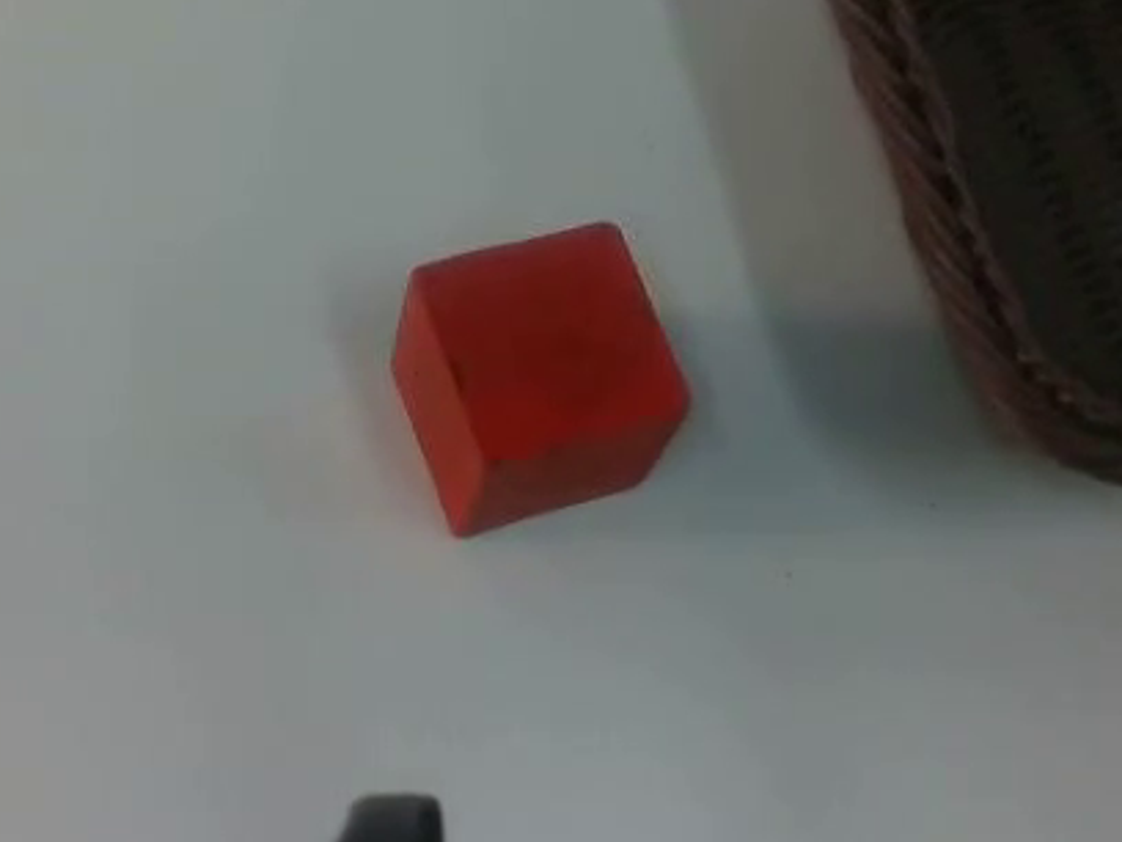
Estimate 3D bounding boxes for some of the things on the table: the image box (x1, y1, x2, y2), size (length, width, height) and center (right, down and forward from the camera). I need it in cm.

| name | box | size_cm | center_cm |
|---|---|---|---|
| red cube | [393, 223, 690, 537] | [5.2, 5.1, 4.9] | [-0.8, -0.6, 38.4] |

